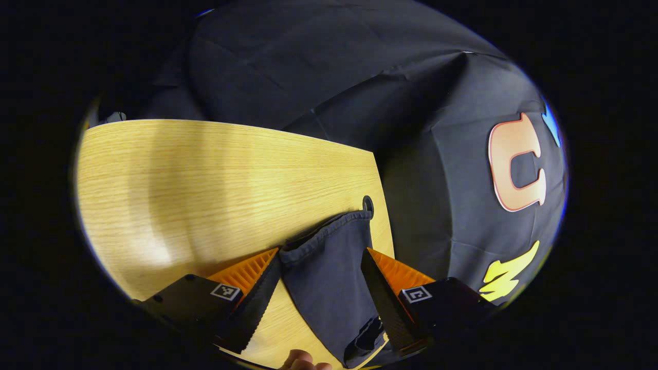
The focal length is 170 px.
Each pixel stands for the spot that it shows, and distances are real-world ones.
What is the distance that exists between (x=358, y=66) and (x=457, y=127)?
0.910 ft

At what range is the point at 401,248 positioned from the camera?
395mm

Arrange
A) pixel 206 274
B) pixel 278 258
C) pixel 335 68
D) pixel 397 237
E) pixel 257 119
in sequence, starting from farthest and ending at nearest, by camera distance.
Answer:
pixel 397 237 > pixel 257 119 > pixel 335 68 > pixel 278 258 > pixel 206 274

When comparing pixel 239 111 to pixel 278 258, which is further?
pixel 239 111

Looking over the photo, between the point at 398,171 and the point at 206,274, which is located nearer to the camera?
the point at 206,274

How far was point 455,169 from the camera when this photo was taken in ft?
0.979

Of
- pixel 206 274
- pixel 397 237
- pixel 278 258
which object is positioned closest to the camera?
pixel 206 274

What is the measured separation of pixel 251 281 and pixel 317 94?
0.361 meters

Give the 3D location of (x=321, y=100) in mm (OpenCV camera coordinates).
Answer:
(-14, -214, 307)

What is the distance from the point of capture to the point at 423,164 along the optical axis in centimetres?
33.9

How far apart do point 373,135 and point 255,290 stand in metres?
0.420

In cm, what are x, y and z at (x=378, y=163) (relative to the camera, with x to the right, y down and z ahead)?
(13.0, -7.3, 40.7)

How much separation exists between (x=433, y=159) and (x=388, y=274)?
345mm

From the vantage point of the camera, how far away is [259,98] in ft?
0.892

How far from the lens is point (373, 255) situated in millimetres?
120

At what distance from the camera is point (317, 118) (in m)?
0.362

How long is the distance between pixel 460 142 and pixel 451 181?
0.110m

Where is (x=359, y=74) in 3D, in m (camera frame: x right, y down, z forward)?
(0.066, -0.271, 0.263)

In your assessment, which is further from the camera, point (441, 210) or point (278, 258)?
point (441, 210)

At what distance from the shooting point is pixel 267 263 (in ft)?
0.342

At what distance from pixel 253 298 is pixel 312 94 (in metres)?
0.368

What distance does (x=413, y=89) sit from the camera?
29.3 cm

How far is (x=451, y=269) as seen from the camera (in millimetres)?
316
